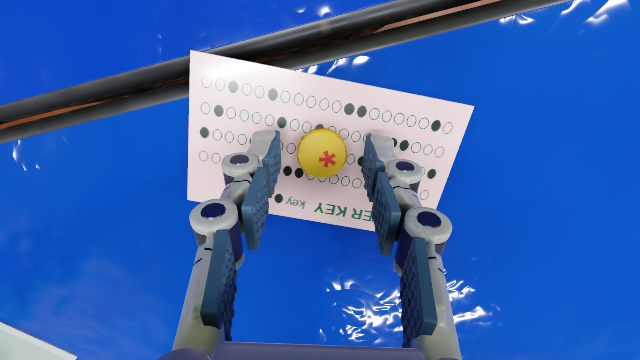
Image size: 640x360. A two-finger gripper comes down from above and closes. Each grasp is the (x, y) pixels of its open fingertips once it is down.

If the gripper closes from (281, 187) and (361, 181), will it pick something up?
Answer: No

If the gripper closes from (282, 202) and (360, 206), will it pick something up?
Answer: No

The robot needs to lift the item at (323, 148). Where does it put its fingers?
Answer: [[278, 151], [366, 152]]

